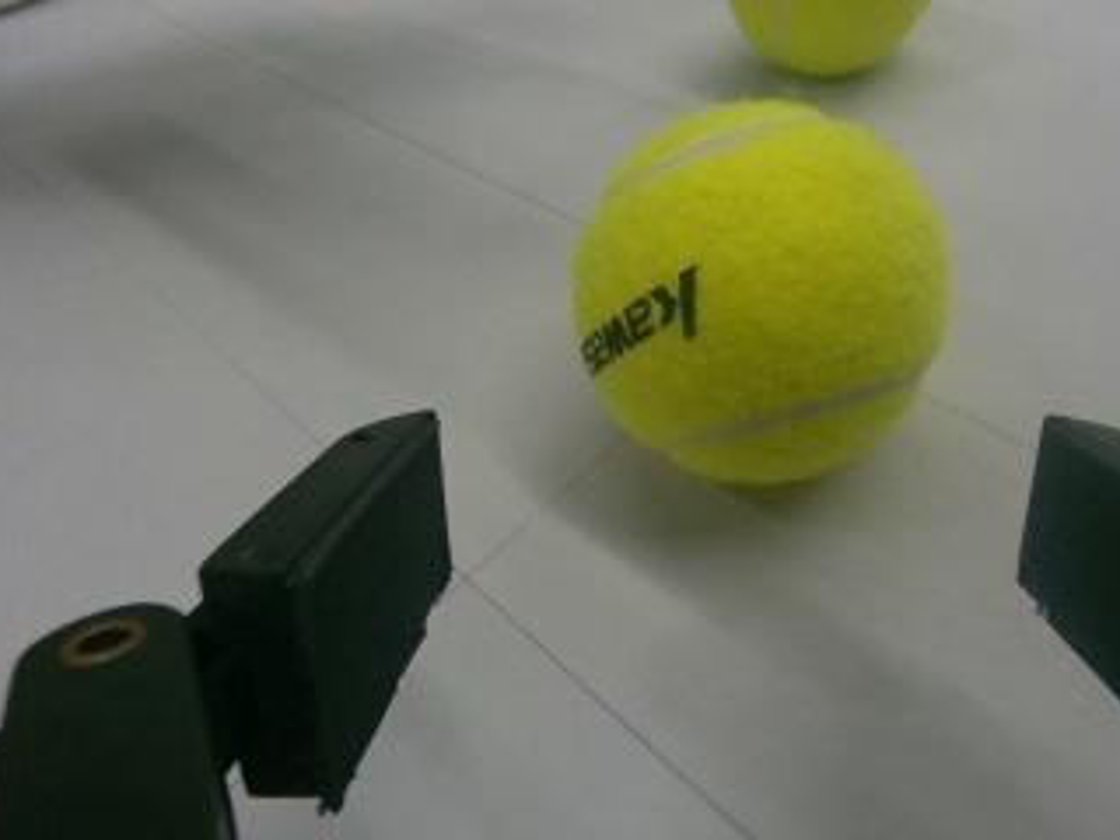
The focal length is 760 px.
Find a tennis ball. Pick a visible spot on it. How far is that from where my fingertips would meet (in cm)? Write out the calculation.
Where the fingertips would meet: at (724, 463), depth ≈ 11.2 cm
Tennis ball: at (761, 267), depth ≈ 10.8 cm
Ahead = object depth - fingertip depth = 10.8 - 11.2 = -0.4 cm
Right of the fingertips ≈ 0.5 cm
Down from the fingertips ≈ -2.8 cm
Distance = sqrt(ahead^2 + right^2 + down^2) = sqrt((-0.4)^2 + 0.5^2 + (-2.8)^2) = 2.9 cm
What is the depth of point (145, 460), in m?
0.171
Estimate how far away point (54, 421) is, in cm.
18.1
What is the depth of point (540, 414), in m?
0.170
